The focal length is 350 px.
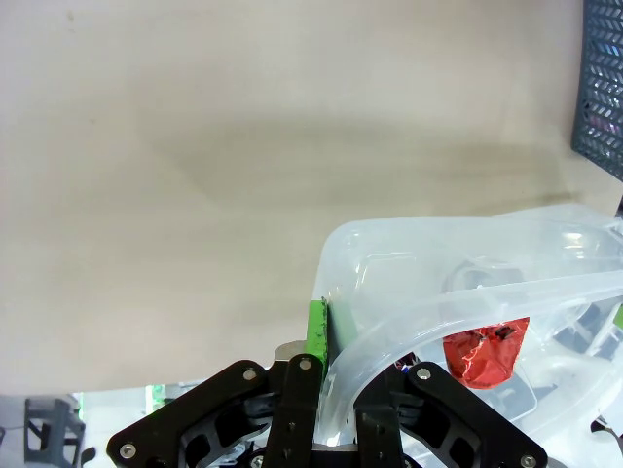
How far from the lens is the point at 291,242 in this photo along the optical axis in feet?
1.160

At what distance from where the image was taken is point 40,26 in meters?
0.179

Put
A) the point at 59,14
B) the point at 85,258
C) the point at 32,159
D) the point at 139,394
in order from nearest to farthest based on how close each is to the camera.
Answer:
the point at 59,14 < the point at 32,159 < the point at 85,258 < the point at 139,394

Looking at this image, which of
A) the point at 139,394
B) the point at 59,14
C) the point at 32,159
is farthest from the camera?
the point at 139,394

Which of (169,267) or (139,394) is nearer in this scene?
(169,267)

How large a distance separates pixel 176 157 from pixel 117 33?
0.117 meters

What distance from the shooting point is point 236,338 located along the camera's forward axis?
0.403 m

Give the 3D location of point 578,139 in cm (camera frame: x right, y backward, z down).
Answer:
(37.8, -38.5, -14.0)

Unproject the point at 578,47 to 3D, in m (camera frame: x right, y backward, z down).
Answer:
(0.354, -0.319, -0.254)

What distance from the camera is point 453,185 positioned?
37.6cm

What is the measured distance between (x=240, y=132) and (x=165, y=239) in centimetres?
12.2

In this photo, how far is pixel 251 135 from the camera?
11.26 inches

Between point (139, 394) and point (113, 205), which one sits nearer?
point (113, 205)

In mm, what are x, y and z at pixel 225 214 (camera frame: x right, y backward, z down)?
(-79, -317, -23)

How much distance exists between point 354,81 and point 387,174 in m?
0.101

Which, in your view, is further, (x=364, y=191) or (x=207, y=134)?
(x=364, y=191)

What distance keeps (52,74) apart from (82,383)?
380mm

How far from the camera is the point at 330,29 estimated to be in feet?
0.838

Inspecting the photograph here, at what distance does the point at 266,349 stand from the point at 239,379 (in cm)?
34.3

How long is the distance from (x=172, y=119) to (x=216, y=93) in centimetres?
4.1

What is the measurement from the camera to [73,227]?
0.276m

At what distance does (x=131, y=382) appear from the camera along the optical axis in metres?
0.395

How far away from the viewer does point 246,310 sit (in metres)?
0.383
